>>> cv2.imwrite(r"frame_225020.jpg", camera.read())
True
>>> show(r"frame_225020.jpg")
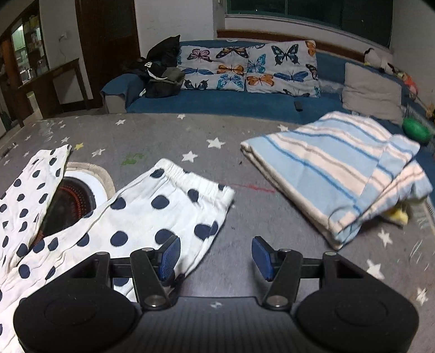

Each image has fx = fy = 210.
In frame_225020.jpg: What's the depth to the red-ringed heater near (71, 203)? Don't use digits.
Twenty-four centimetres

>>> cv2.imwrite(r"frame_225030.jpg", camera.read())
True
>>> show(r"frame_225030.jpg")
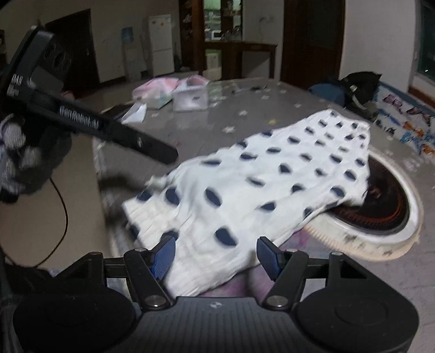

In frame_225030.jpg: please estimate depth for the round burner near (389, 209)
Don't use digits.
Twenty-four centimetres

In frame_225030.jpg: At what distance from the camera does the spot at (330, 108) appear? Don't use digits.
Fifty-five centimetres

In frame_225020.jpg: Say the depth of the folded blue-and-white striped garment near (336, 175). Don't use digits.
Twenty centimetres

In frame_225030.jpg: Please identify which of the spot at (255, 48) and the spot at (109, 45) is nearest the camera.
The spot at (255, 48)

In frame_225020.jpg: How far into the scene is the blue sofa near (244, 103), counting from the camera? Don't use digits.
One hundred twenty-six centimetres

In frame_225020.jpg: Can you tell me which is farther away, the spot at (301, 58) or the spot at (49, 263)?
The spot at (301, 58)

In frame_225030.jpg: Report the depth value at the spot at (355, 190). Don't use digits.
Twenty-five centimetres

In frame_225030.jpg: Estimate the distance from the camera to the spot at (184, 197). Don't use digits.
Twenty-one centimetres

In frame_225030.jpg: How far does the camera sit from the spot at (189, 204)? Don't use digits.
Twenty-one centimetres

